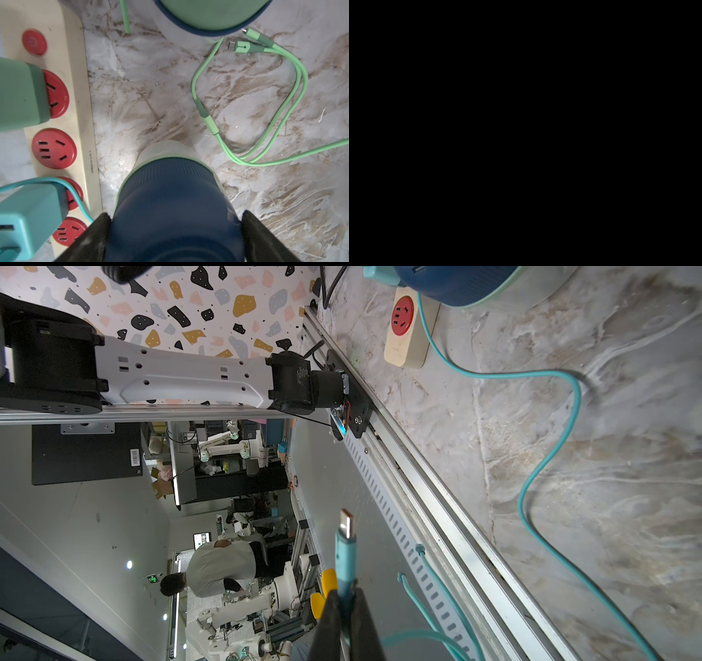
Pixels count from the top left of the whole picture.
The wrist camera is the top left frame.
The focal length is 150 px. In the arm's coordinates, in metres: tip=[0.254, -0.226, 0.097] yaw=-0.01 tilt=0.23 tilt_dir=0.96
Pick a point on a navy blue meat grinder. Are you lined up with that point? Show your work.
Navy blue meat grinder: pixel (173, 192)
Where the gripper would land: (166, 159)
Offset right in the picture ≈ -0.002 m
Offset up in the picture ≈ 0.027 m (measured in the arm's xy plane; from this camera angle, the point appears below the landing spot)
Picture right, in the arm's axes = (cos(yaw), sin(yaw)) = (cos(-0.01), sin(-0.01)) = (1.000, -0.010)
Picture up, in the arm's axes = (-sin(yaw), cos(yaw)) = (0.010, 1.000)
Move = offset right × picture right + offset up × picture up = -0.002 × (1.000, -0.010) + 0.027 × (0.010, 1.000) = (-0.002, 0.027) m
New position = tip + move = (0.254, -0.226) + (-0.002, 0.027) = (0.252, -0.199) m
Length of the move = √((-0.002)² + 0.027²) = 0.027 m
Lined up (within 0.02 m)? 0.027 ≥ 0.02, so no
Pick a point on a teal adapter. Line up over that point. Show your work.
Teal adapter: pixel (23, 218)
Where the gripper would land: (166, 159)
Offset right in the picture ≈ -0.101 m
Offset up in the picture ≈ 0.000 m
Picture right, in the arm's axes = (cos(yaw), sin(yaw)) = (cos(-0.01), sin(-0.01)) = (1.000, -0.010)
Picture up, in the arm's axes = (-sin(yaw), cos(yaw)) = (0.010, 1.000)
Move = offset right × picture right + offset up × picture up = -0.101 × (1.000, -0.010) + 0.000 × (0.010, 1.000) = (-0.101, 0.001) m
New position = tip + move = (0.254, -0.226) + (-0.101, 0.001) = (0.153, -0.225) m
Length of the move = √((-0.101)² + 0.001²) = 0.101 m
Lined up to begin with (within 0.02 m)? 0.101 ≥ 0.02, so no
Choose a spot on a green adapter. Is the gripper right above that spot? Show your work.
Green adapter: pixel (3, 95)
Where the gripper would land: (166, 159)
Offset right in the picture ≈ -0.098 m
Offset up in the picture ≈ 0.073 m
Picture right, in the arm's axes = (cos(yaw), sin(yaw)) = (cos(-0.01), sin(-0.01)) = (1.000, -0.010)
Picture up, in the arm's axes = (-sin(yaw), cos(yaw)) = (0.010, 1.000)
Move = offset right × picture right + offset up × picture up = -0.098 × (1.000, -0.010) + 0.073 × (0.010, 1.000) = (-0.097, 0.074) m
New position = tip + move = (0.254, -0.226) + (-0.097, 0.074) = (0.157, -0.152) m
Length of the move = √((-0.097)² + 0.074²) = 0.122 m
Lined up (within 0.02 m)? 0.122 ≥ 0.02, so no
